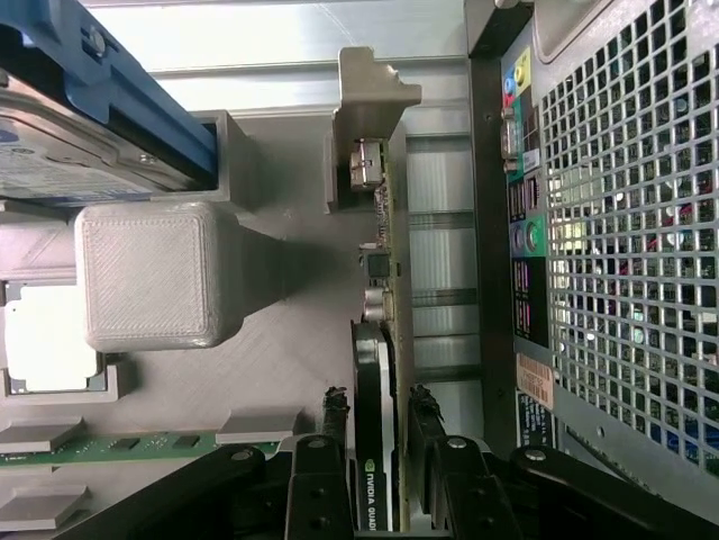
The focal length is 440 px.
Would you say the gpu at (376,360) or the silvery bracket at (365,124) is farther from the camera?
It would be the gpu.
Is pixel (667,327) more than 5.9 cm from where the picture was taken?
yes
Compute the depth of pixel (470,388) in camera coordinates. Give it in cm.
I'd estimate 22.9 cm.
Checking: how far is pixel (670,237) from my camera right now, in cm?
Around 10.7 cm.
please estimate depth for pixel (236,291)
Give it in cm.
Its depth is about 9.4 cm.
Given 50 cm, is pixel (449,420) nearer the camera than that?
yes
